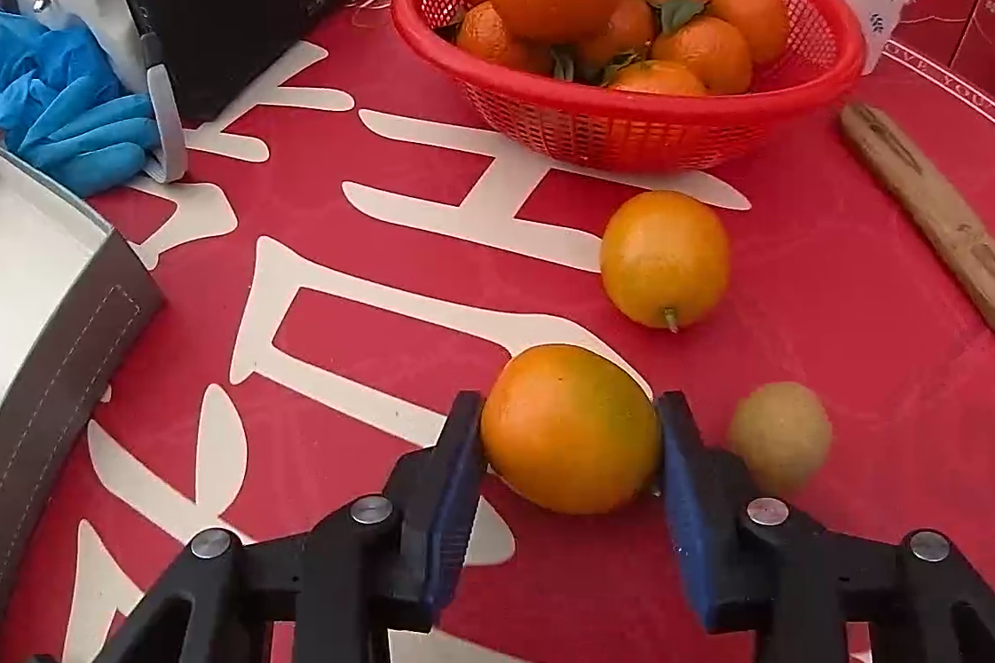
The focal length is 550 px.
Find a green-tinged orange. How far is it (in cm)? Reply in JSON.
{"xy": [571, 430], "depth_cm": 9.7}
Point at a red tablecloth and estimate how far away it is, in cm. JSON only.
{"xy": [877, 335], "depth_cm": 14.6}
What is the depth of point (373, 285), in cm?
15.3
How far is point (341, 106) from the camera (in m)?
0.205
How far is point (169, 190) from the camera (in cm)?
17.7
